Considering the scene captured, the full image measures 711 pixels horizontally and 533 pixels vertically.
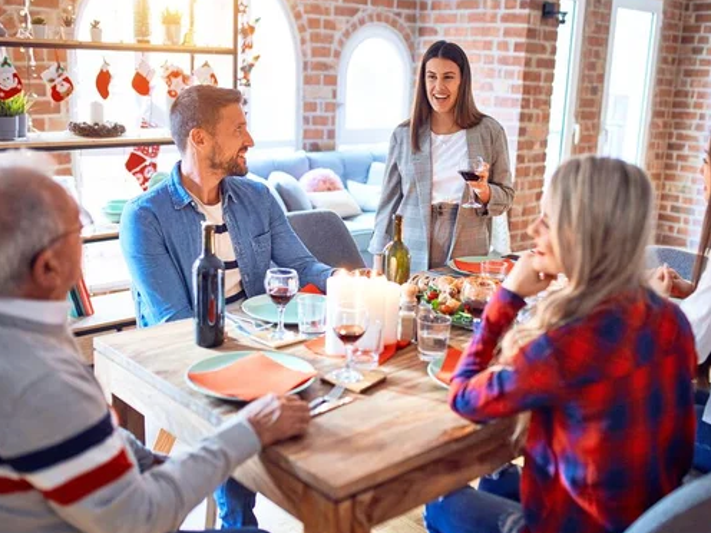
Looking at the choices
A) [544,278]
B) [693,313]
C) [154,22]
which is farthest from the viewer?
[154,22]

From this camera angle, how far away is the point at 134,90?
4215 millimetres

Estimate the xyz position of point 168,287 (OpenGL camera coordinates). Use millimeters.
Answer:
(-505, -56, -2129)

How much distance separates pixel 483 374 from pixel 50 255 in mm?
709

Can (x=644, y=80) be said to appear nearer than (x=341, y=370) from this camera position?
No

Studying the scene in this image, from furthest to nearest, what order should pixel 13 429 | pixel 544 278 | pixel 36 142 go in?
pixel 36 142 → pixel 544 278 → pixel 13 429

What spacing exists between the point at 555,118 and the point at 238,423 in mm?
5079

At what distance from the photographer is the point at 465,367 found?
4.58 ft

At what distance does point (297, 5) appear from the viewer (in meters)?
4.98

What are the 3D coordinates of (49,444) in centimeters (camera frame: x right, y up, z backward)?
(-40, -23, -104)

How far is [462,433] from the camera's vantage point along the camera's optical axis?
135 centimetres

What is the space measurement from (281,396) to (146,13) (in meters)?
2.87

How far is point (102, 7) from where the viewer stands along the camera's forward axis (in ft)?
13.9

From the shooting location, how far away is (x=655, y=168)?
22.2 ft

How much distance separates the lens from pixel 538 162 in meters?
5.20

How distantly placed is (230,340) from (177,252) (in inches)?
19.8

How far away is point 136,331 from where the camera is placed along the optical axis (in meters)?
1.83

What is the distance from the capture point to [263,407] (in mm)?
1338

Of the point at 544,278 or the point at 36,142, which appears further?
the point at 36,142

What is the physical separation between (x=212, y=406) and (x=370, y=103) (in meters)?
4.46

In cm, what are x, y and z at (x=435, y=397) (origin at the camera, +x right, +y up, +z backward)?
(15, -25, -150)

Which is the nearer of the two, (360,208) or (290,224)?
(290,224)

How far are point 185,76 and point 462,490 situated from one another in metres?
2.95
